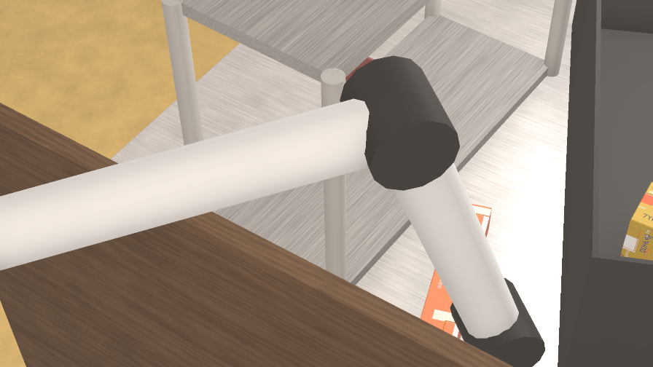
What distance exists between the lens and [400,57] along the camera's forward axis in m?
0.71

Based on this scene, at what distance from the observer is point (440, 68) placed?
1.41 m

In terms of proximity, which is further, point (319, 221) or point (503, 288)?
point (319, 221)

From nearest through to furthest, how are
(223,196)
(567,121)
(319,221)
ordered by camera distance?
1. (223,196)
2. (319,221)
3. (567,121)

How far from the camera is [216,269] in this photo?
35.74 inches

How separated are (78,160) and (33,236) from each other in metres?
0.27

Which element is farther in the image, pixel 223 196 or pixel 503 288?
pixel 503 288

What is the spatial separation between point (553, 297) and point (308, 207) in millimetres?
293

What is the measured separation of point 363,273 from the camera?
1.19 metres

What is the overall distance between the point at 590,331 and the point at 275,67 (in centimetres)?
61.2

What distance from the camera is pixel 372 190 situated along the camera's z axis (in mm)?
1259

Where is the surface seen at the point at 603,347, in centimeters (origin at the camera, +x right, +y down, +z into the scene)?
(25.9, 15.4, 101.0)

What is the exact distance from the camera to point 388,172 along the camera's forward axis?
0.69m

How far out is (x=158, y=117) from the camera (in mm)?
1370

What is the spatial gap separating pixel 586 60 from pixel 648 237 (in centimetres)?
21.1

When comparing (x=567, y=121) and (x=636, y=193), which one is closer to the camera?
(x=636, y=193)

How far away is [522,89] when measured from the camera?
137.5 centimetres

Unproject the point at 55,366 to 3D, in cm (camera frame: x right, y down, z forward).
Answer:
(-32.8, 22.2, 130.4)

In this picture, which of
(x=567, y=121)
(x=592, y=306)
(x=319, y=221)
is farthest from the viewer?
(x=567, y=121)

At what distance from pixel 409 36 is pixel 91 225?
2.778 ft

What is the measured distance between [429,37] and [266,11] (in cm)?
50.3

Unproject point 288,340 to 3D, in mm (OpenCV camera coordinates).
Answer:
(-33, 134, 915)

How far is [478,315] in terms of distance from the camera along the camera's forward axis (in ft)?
2.82
